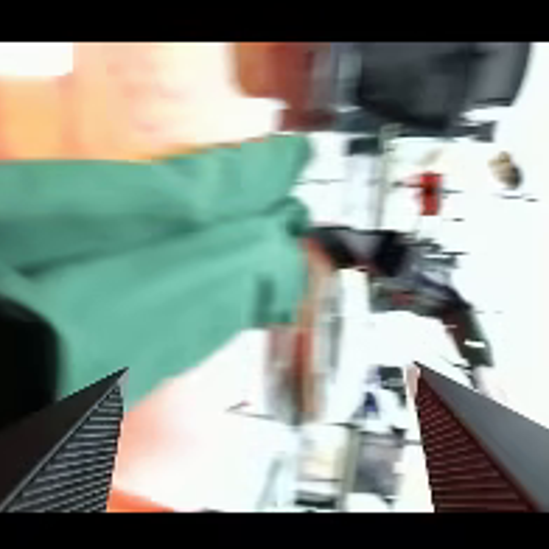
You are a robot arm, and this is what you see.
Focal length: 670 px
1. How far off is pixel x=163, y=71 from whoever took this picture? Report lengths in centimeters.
46.5
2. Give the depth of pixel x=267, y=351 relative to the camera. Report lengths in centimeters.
90.2
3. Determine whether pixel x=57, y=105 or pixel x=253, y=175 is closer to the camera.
pixel x=57, y=105
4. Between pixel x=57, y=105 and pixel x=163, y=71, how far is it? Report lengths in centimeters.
14.3
